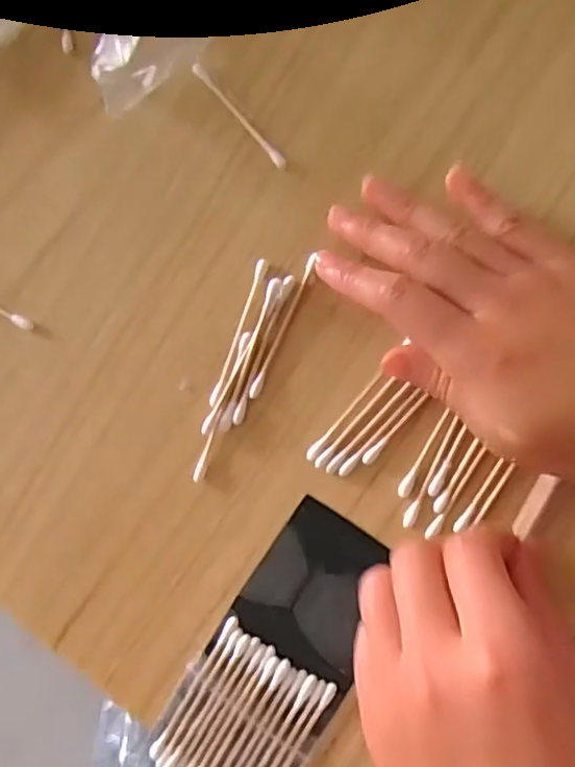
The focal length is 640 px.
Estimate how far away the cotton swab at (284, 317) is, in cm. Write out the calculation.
Opposite edges: (316, 251), (249, 398)
Physical size ≈ 7.3 cm
Size in the image = √((316 − 249)² + (398 − 251)²) = 162 px
Distance from the camera = focal length × physical size ÷ size in the image = 640 × 7.3 ÷ 162 = 28.8 cm
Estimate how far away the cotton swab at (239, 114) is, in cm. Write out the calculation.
Opposite edges: (192, 63), (286, 168)
Physical size ≈ 6.6 cm
Size in the image = √((286 − 192)² + (168 − 63)²) = 141 px
Distance from the camera = focal length × physical size ÷ size in the image = 640 × 6.6 ÷ 141 = 30.0 cm
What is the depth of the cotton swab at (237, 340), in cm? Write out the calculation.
Opposite edges: (265, 259), (215, 405)
Physical size ≈ 7.1 cm
Size in the image = √((265 − 215)² + (405 − 259)²) = 154 px
Distance from the camera = focal length × physical size ÷ size in the image = 640 × 7.1 ÷ 154 = 29.5 cm
